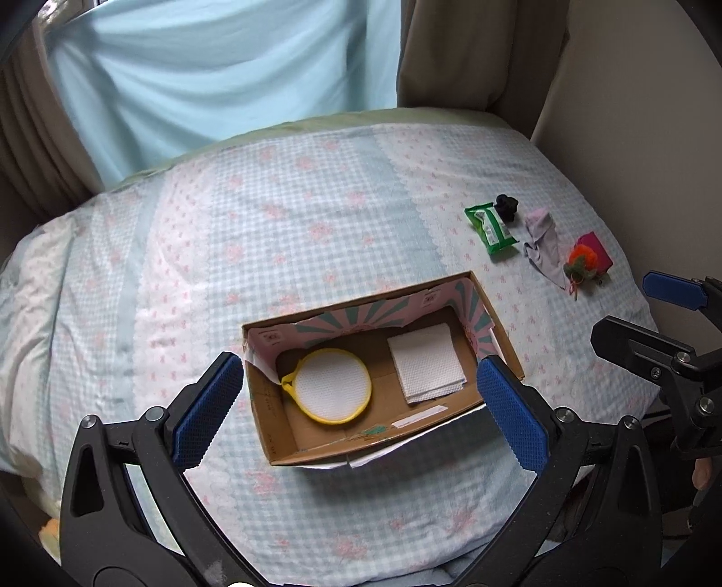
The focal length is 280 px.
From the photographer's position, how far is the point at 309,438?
1.094ft

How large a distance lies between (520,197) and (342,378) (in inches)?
22.88

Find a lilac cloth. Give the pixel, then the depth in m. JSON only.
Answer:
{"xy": [543, 246], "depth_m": 0.496}

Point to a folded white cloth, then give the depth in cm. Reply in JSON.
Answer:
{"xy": [426, 368], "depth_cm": 38.7}

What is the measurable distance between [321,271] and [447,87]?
0.74m

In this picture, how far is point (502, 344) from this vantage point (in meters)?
0.32

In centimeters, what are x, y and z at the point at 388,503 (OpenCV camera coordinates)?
(3.8, 30.5, 28.7)

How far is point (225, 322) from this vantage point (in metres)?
0.42

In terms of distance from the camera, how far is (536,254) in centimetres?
49.5

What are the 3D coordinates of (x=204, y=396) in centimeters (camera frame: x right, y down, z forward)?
(-5.5, 4.2, 8.1)

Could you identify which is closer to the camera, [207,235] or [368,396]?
[368,396]

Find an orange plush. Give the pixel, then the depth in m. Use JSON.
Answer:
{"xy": [582, 264], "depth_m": 0.421}

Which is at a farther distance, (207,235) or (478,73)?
(478,73)

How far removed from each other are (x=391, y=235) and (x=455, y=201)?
0.18 m

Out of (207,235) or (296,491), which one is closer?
(296,491)

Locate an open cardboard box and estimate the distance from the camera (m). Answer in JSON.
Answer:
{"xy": [501, 336], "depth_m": 0.322}

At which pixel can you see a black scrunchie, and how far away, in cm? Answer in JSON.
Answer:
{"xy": [506, 207], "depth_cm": 51.0}

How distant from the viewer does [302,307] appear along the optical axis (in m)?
0.44

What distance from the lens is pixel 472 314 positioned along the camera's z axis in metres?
0.38

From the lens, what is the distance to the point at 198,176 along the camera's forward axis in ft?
2.00

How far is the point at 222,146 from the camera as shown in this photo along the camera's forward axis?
0.67m

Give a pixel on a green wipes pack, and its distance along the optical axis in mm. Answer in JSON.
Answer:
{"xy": [491, 228], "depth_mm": 483}

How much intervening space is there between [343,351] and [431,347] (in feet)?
0.43
